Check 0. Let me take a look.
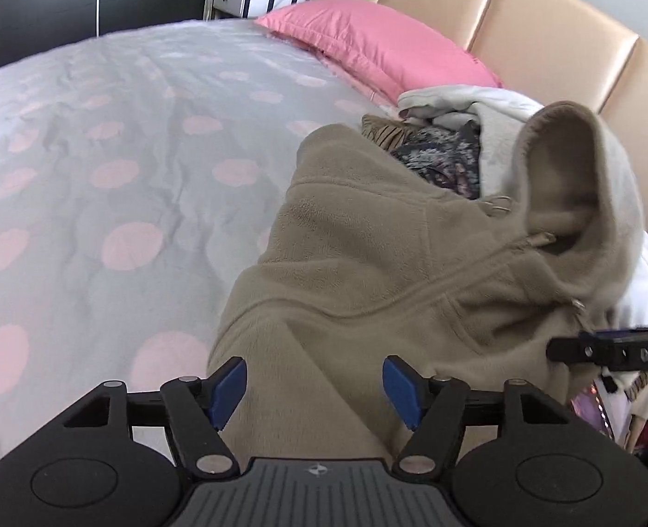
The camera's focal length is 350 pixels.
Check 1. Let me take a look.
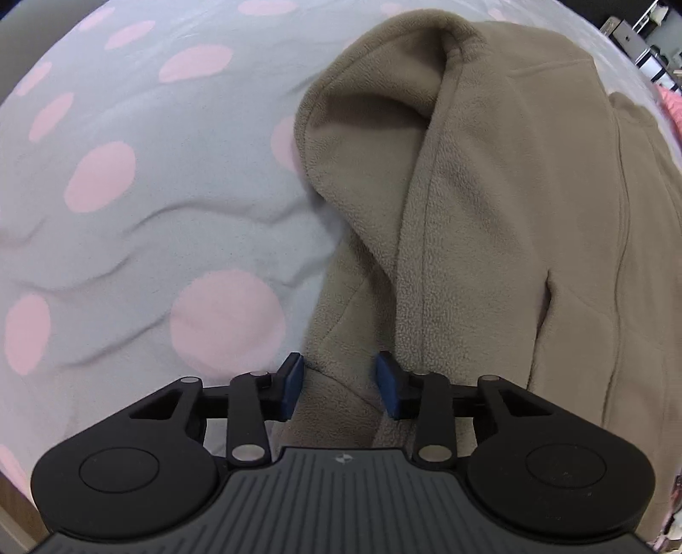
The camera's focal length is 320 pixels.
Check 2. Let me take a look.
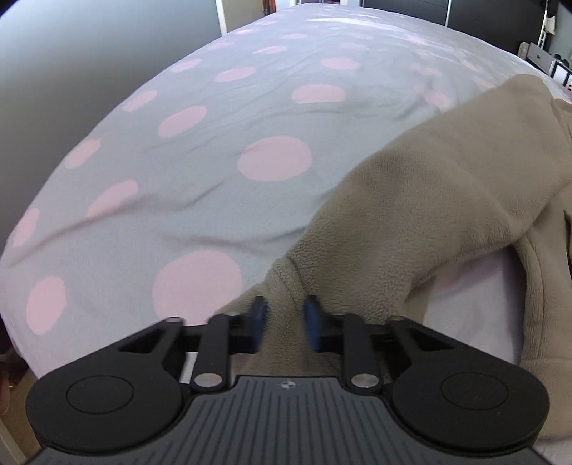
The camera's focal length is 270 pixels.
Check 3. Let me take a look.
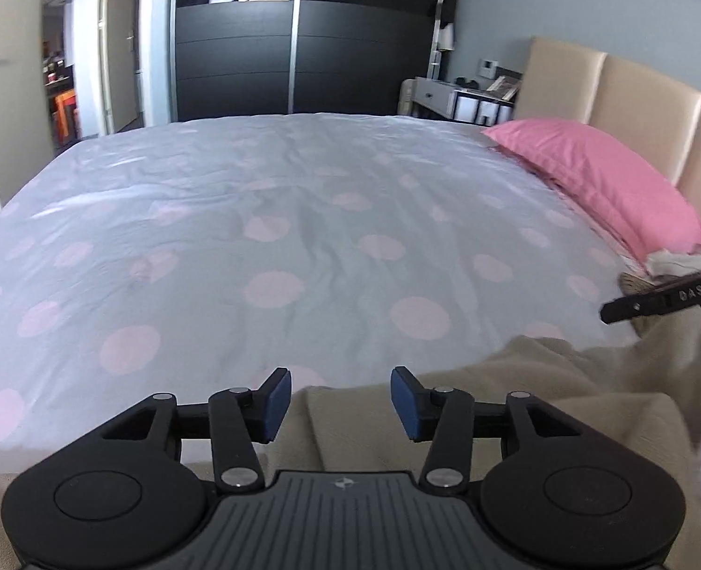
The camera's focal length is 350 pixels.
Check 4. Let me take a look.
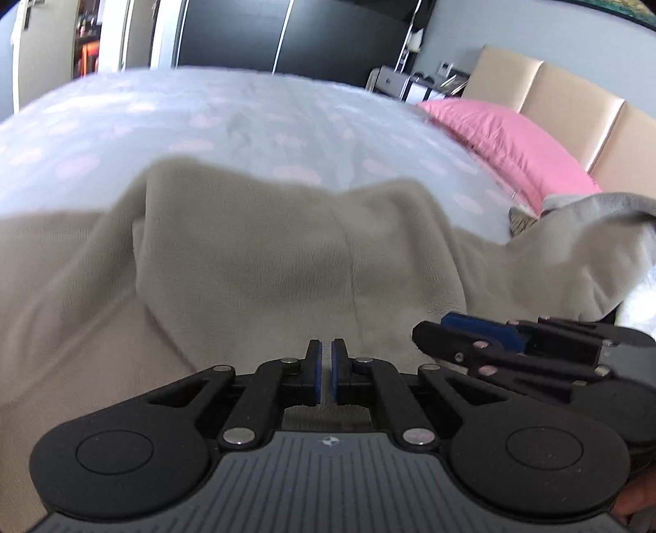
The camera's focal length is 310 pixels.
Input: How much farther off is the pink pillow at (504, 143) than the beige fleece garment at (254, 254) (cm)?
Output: 58 cm.
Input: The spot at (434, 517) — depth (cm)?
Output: 4 cm.
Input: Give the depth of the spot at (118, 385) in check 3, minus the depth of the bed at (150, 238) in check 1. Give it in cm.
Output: 7 cm.
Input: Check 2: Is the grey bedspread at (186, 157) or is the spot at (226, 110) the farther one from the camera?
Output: The spot at (226, 110).
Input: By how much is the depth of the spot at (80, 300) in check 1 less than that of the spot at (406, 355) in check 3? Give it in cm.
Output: 17 cm.
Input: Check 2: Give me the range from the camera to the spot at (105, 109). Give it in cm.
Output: 100 cm.
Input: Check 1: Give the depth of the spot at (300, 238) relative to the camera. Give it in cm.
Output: 22 cm.
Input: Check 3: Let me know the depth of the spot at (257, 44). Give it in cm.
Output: 163 cm.
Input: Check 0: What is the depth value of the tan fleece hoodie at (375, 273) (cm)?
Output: 26 cm.
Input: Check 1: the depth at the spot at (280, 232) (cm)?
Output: 22 cm.
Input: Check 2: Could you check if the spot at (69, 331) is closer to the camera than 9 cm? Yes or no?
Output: No.
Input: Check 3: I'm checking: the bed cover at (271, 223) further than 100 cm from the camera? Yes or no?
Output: No.
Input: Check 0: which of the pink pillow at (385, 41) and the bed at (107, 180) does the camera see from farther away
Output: The pink pillow.
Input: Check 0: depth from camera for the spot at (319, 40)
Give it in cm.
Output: 86 cm.
